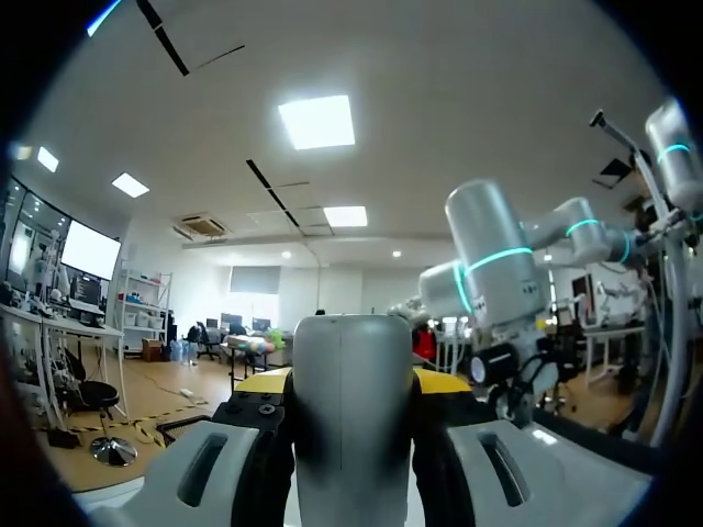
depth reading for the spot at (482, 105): 1.37 m
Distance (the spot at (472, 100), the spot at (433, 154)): 0.79 m
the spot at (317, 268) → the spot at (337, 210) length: 2.09 m
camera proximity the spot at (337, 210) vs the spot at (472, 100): the spot at (472, 100)
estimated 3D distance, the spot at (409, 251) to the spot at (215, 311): 4.85 m
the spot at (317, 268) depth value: 5.09 m
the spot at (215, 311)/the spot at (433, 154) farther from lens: the spot at (215, 311)
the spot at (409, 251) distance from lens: 4.58 m
